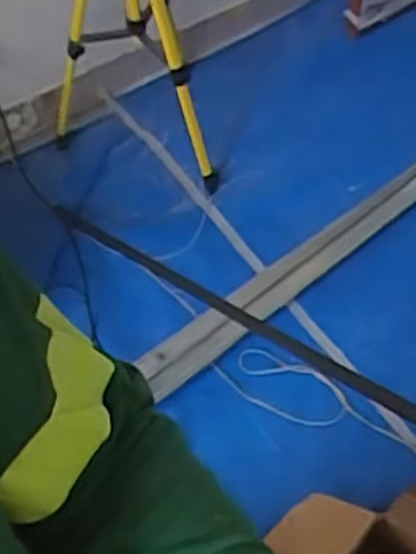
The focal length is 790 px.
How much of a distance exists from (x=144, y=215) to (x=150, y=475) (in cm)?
148.7

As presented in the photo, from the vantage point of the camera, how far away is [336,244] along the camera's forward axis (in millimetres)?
1732

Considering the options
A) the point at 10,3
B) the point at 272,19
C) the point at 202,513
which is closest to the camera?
the point at 202,513

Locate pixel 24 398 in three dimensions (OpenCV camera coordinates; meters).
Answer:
(-0.073, 0.049, 0.323)

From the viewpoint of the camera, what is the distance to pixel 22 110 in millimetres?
1889

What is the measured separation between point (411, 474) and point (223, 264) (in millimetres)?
611

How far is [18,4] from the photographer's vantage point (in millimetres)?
1586

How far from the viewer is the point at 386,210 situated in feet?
5.792

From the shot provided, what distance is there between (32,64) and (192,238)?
1.543ft

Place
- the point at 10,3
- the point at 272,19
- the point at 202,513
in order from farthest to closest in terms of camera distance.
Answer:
the point at 272,19 > the point at 10,3 > the point at 202,513

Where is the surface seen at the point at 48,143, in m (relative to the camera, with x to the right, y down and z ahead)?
(-0.360, -0.298, 1.930)

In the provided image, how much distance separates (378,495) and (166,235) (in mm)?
738

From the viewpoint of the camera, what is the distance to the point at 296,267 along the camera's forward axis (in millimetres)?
1712

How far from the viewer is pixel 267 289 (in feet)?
5.643

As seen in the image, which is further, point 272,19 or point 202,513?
point 272,19

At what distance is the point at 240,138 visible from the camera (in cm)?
190.2

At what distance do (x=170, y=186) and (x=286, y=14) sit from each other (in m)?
0.533

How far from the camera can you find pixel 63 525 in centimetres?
36.7

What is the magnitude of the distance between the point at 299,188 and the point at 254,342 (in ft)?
1.512

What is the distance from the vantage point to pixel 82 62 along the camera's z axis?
5.835ft

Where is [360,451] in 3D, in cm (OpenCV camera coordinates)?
(30.9, 35.4, 155.9)

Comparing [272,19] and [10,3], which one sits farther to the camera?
[272,19]
